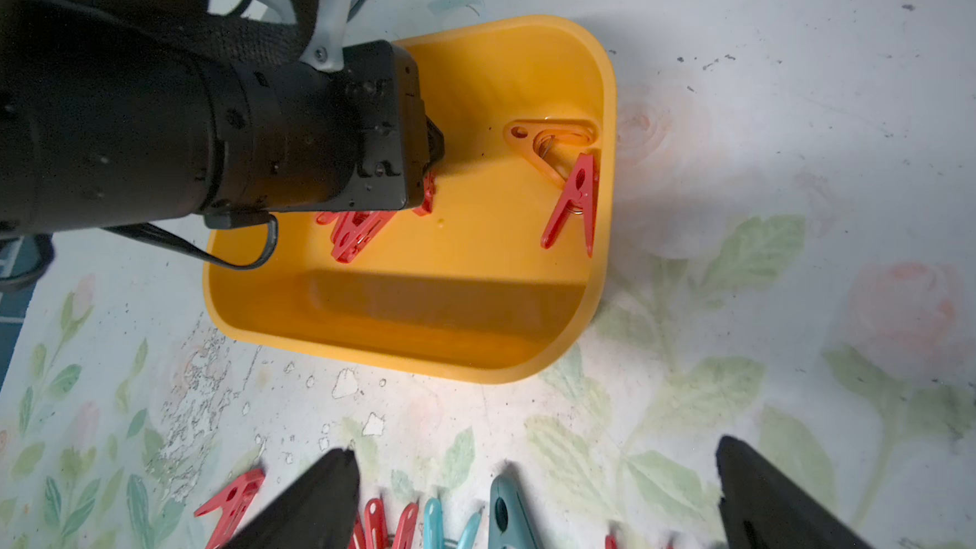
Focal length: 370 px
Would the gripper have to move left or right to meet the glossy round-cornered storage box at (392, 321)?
Left.
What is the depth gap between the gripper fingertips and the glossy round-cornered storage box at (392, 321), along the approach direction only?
Something like 141 mm.
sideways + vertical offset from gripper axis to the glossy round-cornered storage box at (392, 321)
The gripper should go 91 mm to the left and 67 mm down.
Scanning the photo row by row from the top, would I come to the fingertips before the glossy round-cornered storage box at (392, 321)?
No.
